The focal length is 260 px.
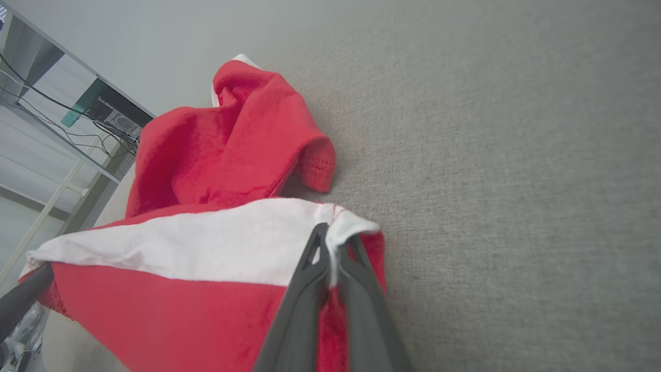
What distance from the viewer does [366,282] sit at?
7.4 cm

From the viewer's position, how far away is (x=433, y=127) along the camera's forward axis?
0.487 ft

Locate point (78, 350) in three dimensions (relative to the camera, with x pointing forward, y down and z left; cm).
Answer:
(26.9, 18.2, 27.8)

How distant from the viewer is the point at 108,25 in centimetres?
62.3

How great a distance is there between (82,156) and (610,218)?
1.694 metres

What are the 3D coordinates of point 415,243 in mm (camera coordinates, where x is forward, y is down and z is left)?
(119, 26, -39)

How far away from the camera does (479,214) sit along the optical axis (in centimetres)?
11.0

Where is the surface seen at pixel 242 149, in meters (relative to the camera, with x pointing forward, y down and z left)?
(0.162, -0.023, 0.055)

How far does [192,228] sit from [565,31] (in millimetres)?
238

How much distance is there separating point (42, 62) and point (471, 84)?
1442 mm

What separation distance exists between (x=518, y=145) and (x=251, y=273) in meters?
0.140

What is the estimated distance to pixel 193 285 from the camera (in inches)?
5.76

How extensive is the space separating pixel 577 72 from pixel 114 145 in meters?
1.978

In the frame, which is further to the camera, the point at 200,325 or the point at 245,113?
the point at 245,113

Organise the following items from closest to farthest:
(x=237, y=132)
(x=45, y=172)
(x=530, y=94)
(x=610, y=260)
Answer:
(x=610, y=260)
(x=530, y=94)
(x=237, y=132)
(x=45, y=172)

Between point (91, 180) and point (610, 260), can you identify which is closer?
point (610, 260)

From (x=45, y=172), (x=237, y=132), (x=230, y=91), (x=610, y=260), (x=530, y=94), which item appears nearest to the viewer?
(x=610, y=260)

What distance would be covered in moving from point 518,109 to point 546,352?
104 mm

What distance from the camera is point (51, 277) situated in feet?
0.659

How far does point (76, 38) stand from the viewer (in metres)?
0.650

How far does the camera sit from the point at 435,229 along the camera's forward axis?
11.7 cm

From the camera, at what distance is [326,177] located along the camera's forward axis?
153 mm
